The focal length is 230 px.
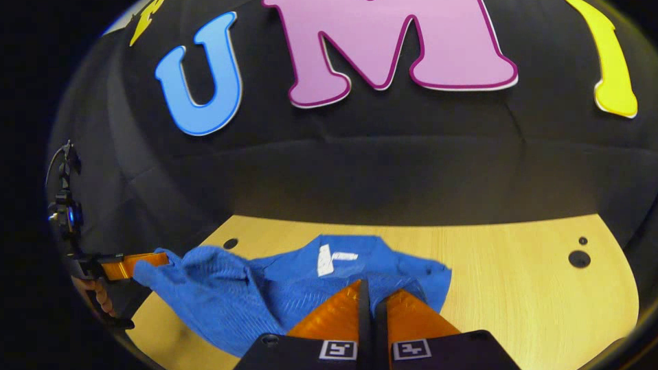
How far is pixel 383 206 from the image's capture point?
40.9cm

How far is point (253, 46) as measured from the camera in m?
0.29

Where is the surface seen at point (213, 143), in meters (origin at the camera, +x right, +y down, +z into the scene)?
(-0.285, -0.111, 0.472)

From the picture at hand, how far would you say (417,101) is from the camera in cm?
26.6

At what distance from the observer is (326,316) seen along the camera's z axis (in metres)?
0.09

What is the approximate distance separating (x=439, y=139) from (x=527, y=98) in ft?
0.53

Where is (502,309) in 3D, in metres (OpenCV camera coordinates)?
(0.235, 0.206, 0.188)

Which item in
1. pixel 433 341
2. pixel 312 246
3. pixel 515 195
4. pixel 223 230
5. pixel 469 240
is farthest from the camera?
pixel 223 230

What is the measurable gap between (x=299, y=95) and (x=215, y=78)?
21.3 centimetres

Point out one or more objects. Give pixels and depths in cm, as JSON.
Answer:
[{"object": "collar", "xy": [339, 257], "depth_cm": 39.2}]

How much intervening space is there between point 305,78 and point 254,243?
0.44 metres

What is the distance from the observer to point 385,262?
1.153 feet

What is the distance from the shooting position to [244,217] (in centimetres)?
65.0

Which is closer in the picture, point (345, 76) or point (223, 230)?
point (345, 76)

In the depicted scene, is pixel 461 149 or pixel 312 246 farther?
pixel 312 246

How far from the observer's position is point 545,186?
245 mm

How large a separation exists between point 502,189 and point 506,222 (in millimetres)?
101

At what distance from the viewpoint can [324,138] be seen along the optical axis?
359mm
